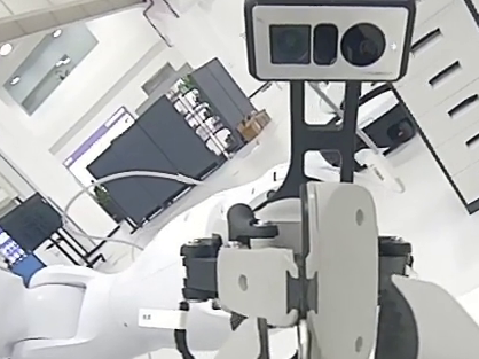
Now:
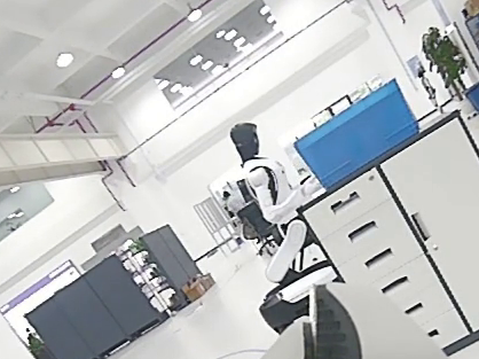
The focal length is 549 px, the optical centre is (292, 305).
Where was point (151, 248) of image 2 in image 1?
[201, 86]
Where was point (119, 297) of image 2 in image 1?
[174, 141]
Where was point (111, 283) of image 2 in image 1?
[165, 127]
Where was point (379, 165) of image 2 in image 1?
out of view
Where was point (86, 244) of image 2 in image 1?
[137, 88]
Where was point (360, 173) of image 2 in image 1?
out of view
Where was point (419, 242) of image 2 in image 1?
out of view
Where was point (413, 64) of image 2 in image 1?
out of view
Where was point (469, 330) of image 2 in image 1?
out of view
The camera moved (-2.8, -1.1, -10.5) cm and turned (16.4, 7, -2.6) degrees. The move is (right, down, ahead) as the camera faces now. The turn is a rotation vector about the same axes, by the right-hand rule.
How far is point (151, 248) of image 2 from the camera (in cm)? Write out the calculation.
In image 1: (201, 86)
Lens distortion: small
Corrected for the turn = (201, 86) rotated by (-16.4, -7, 2.6) degrees = (145, 245)
Disparity in x = 145 - 151 = -6 px, too small to triangulate
Depth: about 573.5 cm
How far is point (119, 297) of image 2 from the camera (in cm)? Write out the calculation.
In image 1: (174, 141)
Lens distortion: small
Corrected for the turn = (174, 141) rotated by (-16.4, -7, 2.6) degrees = (112, 294)
Disparity in x = 112 - 119 = -7 px, too small to triangulate
Depth: about 552.3 cm
